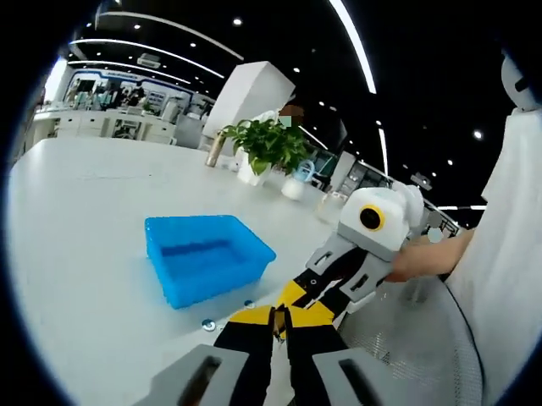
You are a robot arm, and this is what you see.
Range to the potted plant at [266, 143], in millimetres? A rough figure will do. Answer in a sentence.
The depth of the potted plant at [266, 143] is 618 millimetres.
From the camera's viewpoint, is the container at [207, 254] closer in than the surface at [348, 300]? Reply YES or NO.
NO
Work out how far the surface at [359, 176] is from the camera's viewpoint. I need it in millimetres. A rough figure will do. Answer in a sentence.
The surface at [359, 176] lies at roughly 5394 millimetres from the camera.
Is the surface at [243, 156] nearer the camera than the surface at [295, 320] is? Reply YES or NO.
NO
